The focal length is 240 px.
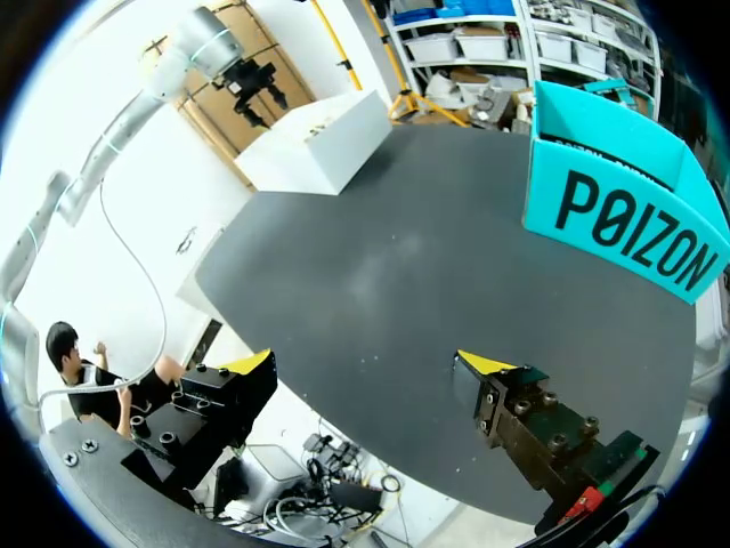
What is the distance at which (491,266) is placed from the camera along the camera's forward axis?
30.1 centimetres

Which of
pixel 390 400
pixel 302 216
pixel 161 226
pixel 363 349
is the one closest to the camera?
pixel 390 400

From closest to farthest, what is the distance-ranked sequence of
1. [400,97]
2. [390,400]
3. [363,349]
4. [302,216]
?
[390,400] < [363,349] < [302,216] < [400,97]

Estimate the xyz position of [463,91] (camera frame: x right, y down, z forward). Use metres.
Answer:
(0.898, -1.671, 1.655)

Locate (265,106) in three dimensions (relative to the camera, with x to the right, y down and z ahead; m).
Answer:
(-0.641, -1.035, 1.159)

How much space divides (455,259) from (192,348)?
6.285 ft

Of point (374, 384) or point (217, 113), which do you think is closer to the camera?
point (374, 384)

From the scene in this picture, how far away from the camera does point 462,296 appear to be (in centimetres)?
29.6

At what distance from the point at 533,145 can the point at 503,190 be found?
16.8 centimetres

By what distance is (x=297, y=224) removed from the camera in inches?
20.32

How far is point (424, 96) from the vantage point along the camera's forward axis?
2.064m

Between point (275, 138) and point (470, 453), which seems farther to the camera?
point (275, 138)

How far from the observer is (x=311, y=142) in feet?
1.353

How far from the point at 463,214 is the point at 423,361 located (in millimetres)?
239

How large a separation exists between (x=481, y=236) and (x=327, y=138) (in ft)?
1.156

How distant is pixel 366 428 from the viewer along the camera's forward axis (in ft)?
0.820

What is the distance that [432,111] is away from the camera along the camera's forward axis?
2.056 m

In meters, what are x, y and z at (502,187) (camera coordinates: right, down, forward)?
(0.240, -0.148, 0.362)

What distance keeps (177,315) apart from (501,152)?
192.9 cm

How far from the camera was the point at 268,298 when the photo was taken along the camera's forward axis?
0.428m

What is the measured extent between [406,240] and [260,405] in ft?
1.085

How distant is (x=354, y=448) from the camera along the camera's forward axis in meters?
0.742

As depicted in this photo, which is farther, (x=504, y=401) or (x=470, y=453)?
(x=470, y=453)
